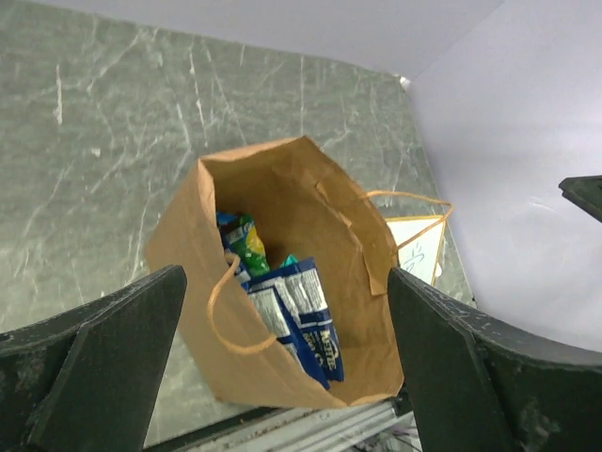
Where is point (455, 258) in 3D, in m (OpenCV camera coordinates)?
(0.392, 0.075, 0.924)

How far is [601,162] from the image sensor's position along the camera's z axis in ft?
2.315

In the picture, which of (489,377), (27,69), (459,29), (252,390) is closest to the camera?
(489,377)

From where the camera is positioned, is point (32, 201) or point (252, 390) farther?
point (32, 201)

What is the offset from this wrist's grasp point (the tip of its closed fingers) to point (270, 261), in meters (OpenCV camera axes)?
(-0.046, 0.031, 0.409)

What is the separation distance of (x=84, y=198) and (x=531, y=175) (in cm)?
88.1

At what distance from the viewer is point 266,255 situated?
0.563 m

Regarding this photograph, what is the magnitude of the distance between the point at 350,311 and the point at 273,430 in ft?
0.857

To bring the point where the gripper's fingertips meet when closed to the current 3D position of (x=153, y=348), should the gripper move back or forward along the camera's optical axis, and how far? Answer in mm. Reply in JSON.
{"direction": "back", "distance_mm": 33}

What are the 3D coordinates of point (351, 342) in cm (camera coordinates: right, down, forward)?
(6.3, 14.1, 45.7)

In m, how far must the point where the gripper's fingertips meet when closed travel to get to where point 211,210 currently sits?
0.173

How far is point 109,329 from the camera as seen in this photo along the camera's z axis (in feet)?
0.299

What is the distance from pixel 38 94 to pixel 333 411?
2.268 ft

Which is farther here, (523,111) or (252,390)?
(523,111)

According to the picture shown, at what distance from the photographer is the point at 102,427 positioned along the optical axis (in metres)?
0.088

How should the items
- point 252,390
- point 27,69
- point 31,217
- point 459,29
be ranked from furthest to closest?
point 459,29, point 27,69, point 31,217, point 252,390

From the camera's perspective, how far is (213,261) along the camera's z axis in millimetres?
313

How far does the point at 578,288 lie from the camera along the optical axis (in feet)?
2.487

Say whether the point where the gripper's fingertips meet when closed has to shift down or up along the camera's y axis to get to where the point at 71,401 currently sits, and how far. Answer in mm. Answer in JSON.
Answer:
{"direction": "down", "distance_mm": 17}

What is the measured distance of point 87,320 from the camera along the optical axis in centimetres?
8.9

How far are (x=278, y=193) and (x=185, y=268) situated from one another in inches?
6.18

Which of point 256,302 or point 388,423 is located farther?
point 388,423

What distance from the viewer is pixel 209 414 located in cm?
53.4

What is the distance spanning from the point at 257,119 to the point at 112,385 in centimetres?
70.3

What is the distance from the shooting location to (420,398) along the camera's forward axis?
106mm

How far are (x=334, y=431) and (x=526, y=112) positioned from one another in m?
0.772

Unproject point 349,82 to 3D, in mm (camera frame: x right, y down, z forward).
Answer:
(124, -368, 924)
